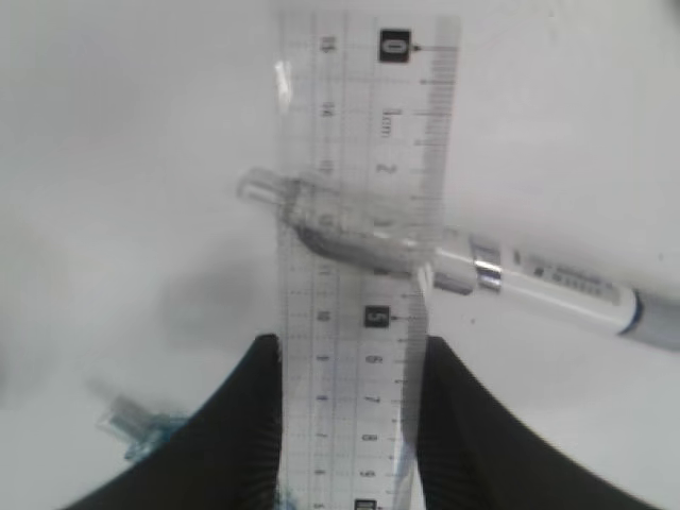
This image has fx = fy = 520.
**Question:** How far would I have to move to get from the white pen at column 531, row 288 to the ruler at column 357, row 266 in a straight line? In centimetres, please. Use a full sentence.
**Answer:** Measured in 3D, the distance from the white pen at column 531, row 288 to the ruler at column 357, row 266 is 4.0 centimeters.

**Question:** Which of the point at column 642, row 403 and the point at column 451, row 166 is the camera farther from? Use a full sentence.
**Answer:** Ranking the point at column 642, row 403 and the point at column 451, row 166 by depth, the farther comes out as the point at column 642, row 403.

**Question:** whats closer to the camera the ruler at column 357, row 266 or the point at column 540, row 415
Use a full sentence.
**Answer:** Of the ruler at column 357, row 266 and the point at column 540, row 415, the lower depth value goes to the ruler at column 357, row 266.

